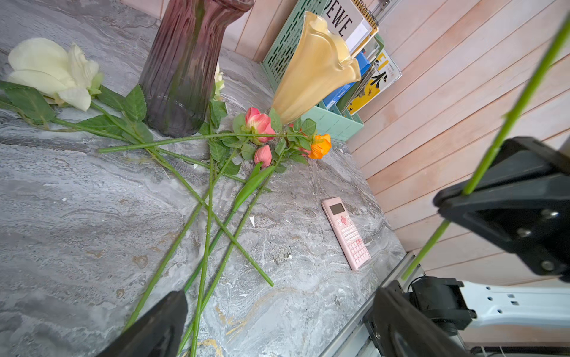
Question: Which way does the purple vase travel if it's shoved inward, toward the photo's middle, left or right?
Answer: Right

Question: Which side of the purple vase do I nudge, right or left, so it ends up closer to the middle of the image?
Answer: Left

